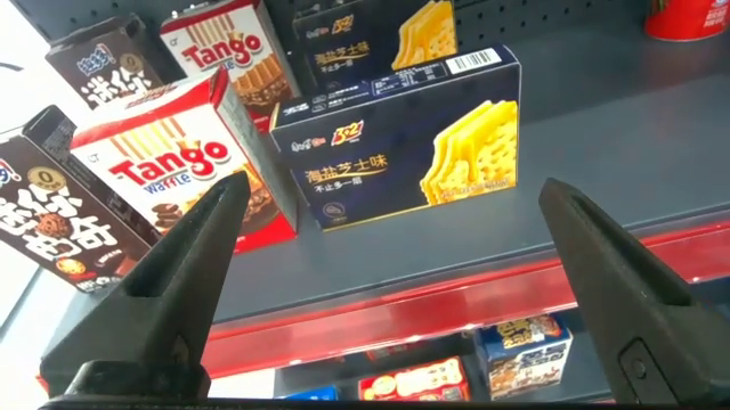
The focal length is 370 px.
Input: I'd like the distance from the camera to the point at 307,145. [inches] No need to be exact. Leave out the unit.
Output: 10
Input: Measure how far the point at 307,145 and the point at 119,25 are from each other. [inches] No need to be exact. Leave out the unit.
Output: 11
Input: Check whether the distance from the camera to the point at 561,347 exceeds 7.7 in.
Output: yes
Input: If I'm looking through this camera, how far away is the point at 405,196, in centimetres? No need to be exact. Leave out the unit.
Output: 29
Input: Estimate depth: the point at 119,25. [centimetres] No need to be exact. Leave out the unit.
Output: 36
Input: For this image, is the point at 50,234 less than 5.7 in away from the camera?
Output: no
